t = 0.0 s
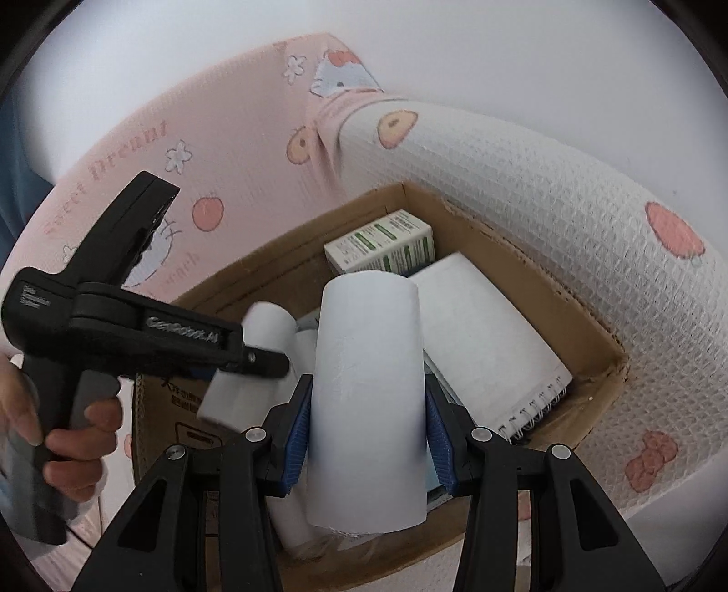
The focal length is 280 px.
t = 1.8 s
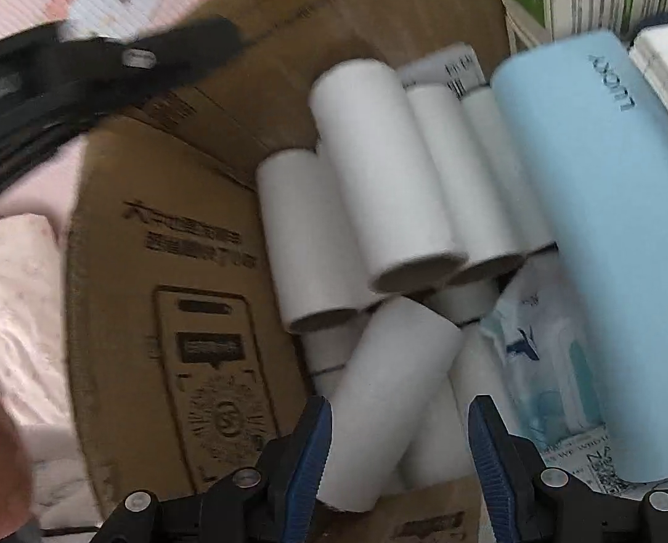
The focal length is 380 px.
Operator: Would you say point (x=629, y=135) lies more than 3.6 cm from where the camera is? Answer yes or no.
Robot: Yes.
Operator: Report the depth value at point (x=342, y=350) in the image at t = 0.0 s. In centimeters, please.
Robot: Estimated at 10.5 cm.
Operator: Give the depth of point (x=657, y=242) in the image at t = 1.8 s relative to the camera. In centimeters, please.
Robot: Roughly 7.8 cm.
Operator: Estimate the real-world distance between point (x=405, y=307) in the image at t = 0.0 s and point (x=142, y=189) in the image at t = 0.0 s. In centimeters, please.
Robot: Around 15.4 cm, point to point.
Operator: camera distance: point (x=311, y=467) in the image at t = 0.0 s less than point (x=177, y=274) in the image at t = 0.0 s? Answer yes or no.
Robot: Yes.
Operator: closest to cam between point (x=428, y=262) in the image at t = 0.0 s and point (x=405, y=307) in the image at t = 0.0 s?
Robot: Point (x=405, y=307) in the image at t = 0.0 s.
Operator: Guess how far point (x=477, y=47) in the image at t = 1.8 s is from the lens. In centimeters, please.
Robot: It's roughly 16.9 cm from the lens.
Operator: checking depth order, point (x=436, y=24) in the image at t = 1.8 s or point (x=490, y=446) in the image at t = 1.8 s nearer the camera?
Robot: Point (x=490, y=446) in the image at t = 1.8 s.
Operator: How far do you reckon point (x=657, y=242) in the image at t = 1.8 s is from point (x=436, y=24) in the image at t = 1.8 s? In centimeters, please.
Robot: Looks like 14.6 cm.
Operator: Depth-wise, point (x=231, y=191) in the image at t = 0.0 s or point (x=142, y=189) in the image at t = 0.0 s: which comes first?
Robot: It looks like point (x=142, y=189) in the image at t = 0.0 s is nearer.
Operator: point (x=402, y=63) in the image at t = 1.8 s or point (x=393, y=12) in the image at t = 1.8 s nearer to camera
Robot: Closer: point (x=393, y=12) in the image at t = 1.8 s
